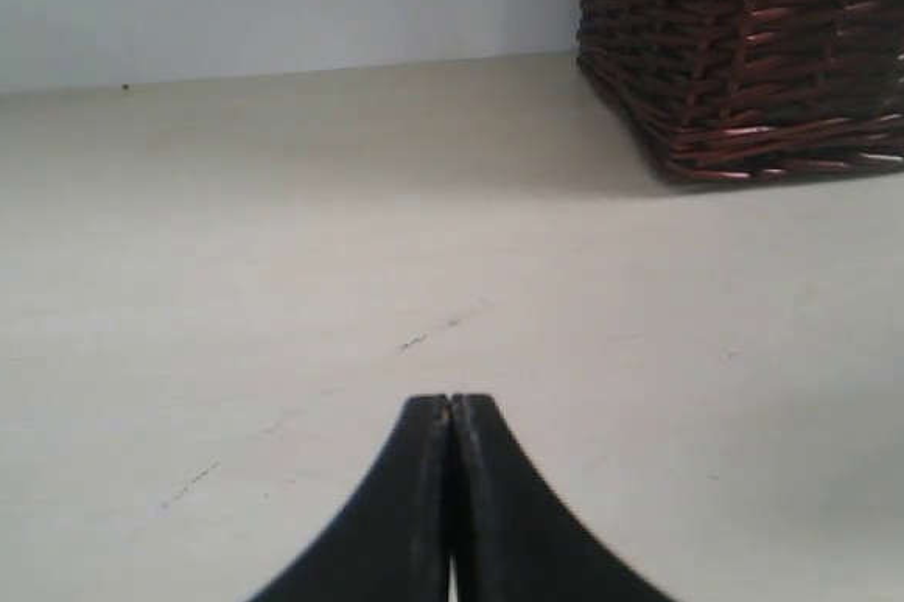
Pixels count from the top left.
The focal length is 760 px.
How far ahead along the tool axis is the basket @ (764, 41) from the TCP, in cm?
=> About 32.9 cm, forward only.
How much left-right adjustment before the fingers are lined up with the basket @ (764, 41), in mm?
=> I'd say 172 mm to the right.
